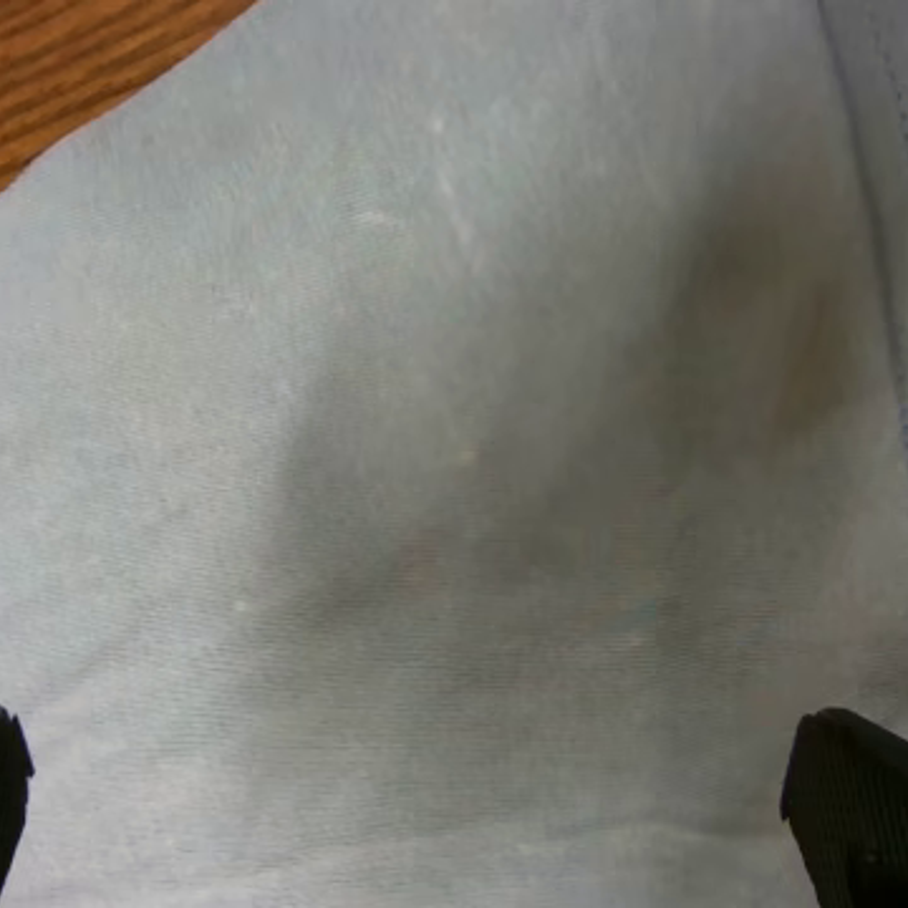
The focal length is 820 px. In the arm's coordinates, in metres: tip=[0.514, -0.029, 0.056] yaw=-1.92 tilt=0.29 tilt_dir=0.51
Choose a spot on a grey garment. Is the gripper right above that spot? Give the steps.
Grey garment: pixel (455, 437)
Going straight down, the gripper lands at: (478, 566)
Error right in the image ≈ -0.004 m
Error up in the image ≈ 0.024 m
Image right, in the arm's axes = (cos(yaw), sin(yaw)) = (cos(-1.92), sin(-1.92)) = (-0.342, -0.940)
Image up, in the arm's axes = (-sin(yaw), cos(yaw)) = (0.940, -0.342)
Move = error right × image right + error up × image up = -0.004 × (-0.342, -0.940) + 0.024 × (0.940, -0.342) = (0.024, -0.004) m
Goal = tip + move = (0.514, -0.029) + (0.024, -0.004) = (0.538, -0.033) m
Distance to move = √(0.024² + (-0.004)²) = 0.024 m
Lined up (within 0.02 m)? 0.024 ≥ 0.02, so no
